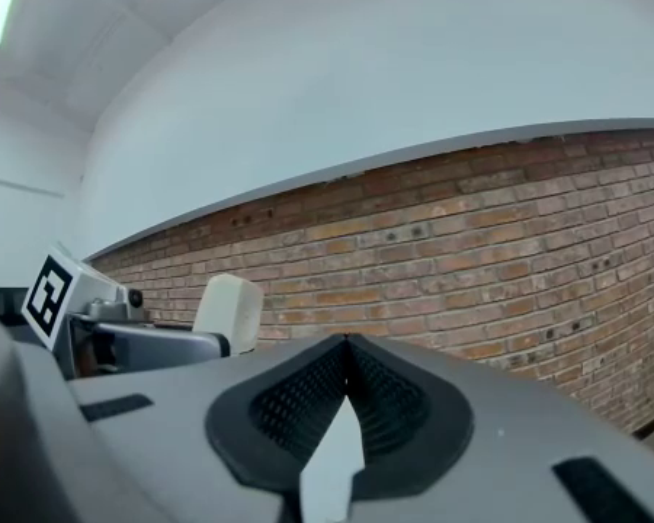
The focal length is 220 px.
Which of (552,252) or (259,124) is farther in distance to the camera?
(259,124)

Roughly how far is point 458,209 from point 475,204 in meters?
0.06

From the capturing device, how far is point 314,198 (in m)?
0.78

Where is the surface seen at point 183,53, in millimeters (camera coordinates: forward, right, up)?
(981, -1048, 1372)

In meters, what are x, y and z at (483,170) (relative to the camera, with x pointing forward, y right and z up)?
(0.561, 0.501, 0.283)

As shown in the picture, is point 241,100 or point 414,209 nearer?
point 414,209

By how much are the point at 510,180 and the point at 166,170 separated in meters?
1.47

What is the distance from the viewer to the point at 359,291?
726mm

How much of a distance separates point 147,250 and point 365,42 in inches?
63.10

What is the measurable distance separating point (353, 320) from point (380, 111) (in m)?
0.68

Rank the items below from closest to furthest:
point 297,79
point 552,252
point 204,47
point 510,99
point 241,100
point 510,99
point 552,252
point 297,79
point 241,100
point 204,47

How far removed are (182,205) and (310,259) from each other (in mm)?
622

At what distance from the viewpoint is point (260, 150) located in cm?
70.0

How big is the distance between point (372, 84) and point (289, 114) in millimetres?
299

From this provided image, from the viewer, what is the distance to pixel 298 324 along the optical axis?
81.3 cm

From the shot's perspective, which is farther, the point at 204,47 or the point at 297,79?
the point at 204,47

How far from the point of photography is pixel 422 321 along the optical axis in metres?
0.65

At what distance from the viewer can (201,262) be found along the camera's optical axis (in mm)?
1006

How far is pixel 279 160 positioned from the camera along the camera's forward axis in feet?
2.20

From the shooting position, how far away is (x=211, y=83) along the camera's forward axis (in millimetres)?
827

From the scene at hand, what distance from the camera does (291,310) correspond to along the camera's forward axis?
82.3 cm

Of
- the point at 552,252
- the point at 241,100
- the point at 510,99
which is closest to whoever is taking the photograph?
the point at 510,99

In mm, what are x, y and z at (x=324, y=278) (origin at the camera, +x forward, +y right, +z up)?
(772, -8, -59)
